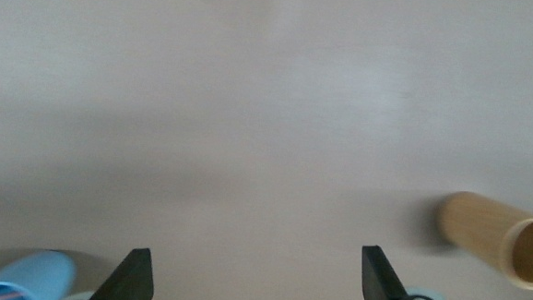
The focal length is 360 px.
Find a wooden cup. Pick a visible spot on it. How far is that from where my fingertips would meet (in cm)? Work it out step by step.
Where the fingertips would meet: at (258, 250), depth ≈ 16.4 cm
Wooden cup: at (522, 244), depth ≈ 45.1 cm
Ahead = object depth - fingertip depth = 45.1 - 16.4 = 28.7 cm
Right of the fingertips ≈ 31.8 cm
Down from the fingertips ≈ 9.8 cm
Distance = √(ahead² + right² + down²) = √(28.7² + 31.8² + 9.8²) = 43.9 cm
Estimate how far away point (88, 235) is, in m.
0.458
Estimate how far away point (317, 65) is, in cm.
47.9
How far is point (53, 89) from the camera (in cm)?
44.1
